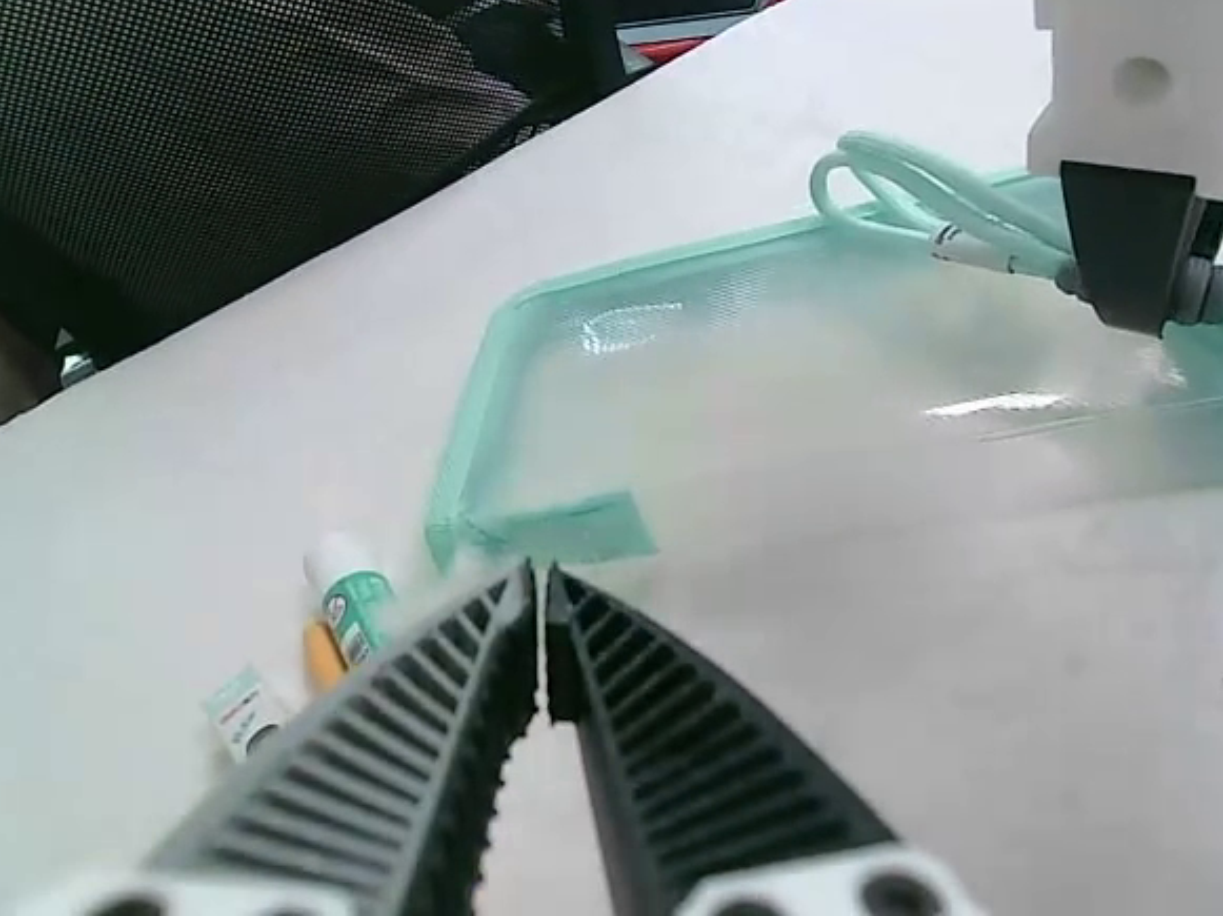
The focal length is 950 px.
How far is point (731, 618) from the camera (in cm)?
22.8
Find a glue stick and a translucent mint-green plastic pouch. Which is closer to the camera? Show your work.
Glue stick: pixel (344, 573), depth ≈ 24.5 cm
Translucent mint-green plastic pouch: pixel (796, 380), depth ≈ 27.7 cm
Comparison: 24.5 < 27.7
Closer: glue stick
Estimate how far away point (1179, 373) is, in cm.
23.7
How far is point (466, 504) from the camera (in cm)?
27.6
